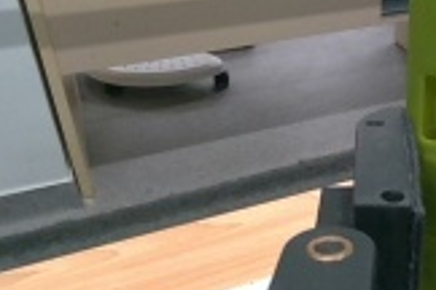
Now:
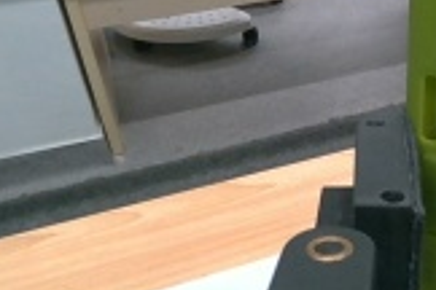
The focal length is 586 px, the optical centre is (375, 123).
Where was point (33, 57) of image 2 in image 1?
[6, 102]
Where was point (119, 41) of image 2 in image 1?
[91, 86]
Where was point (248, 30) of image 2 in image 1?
[220, 74]
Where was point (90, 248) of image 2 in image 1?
[71, 283]
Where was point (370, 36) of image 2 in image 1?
[339, 80]
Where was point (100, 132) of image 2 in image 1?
[71, 175]
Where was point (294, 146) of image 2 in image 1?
[264, 188]
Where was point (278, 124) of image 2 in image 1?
[248, 167]
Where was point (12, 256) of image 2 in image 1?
out of view
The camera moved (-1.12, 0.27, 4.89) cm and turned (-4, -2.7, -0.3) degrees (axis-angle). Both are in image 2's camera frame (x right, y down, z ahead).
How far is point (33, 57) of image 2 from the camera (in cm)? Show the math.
In image 1: (6, 102)
Lens distortion: small
Without the rotation = (6, 102) rotated by (4, 2.7, 0.3) degrees = (42, 60)
Disparity in x = 42 - 33 = 9 px, too small to triangulate
Depth by eye: about 118.1 cm
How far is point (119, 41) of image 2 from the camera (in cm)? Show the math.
In image 1: (91, 86)
Lens distortion: small
Without the rotation = (91, 86) rotated by (4, 2.7, 0.3) degrees = (123, 45)
Disparity in x = 123 - 119 = 4 px, too small to triangulate
Depth by eye: about 185.2 cm
